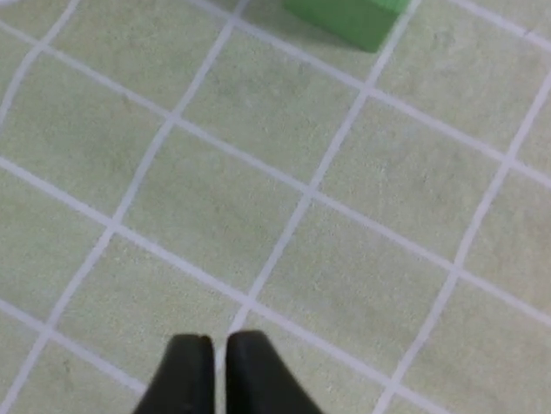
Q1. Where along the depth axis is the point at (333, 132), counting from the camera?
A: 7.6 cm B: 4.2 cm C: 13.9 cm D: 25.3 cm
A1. D

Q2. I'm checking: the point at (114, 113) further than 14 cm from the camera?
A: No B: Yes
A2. B

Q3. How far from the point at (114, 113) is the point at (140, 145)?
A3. 1.3 cm.

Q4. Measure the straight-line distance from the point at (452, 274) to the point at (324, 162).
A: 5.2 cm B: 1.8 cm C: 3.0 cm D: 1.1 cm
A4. A

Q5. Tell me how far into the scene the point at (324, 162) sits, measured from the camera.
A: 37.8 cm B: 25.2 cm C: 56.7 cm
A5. B

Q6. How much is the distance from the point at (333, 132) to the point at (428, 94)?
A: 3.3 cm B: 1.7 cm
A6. A

